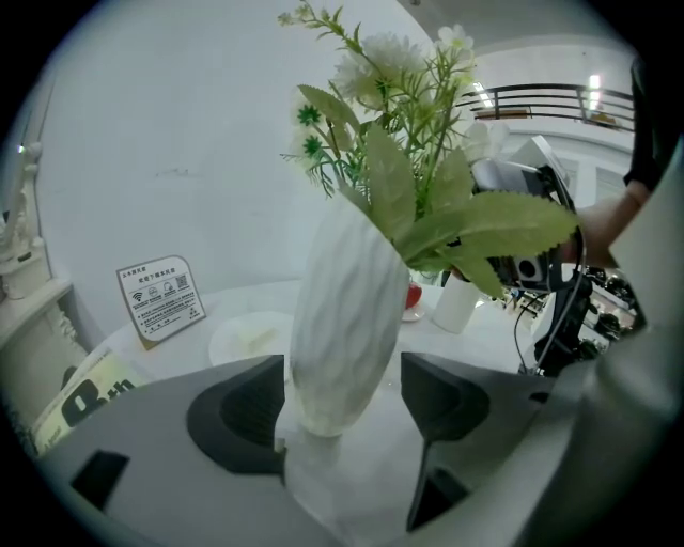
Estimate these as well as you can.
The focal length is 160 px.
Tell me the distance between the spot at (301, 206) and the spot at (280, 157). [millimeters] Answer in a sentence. The vector from the spot at (301, 206) to the spot at (280, 157) has a length of 141 millimeters.
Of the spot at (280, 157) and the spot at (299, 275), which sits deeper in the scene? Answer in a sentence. Between the spot at (280, 157) and the spot at (299, 275), the one lying at greater depth is the spot at (299, 275).
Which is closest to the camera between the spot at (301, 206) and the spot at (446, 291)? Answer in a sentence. When the spot at (301, 206) and the spot at (446, 291) are compared by distance to the camera, the closer is the spot at (446, 291).
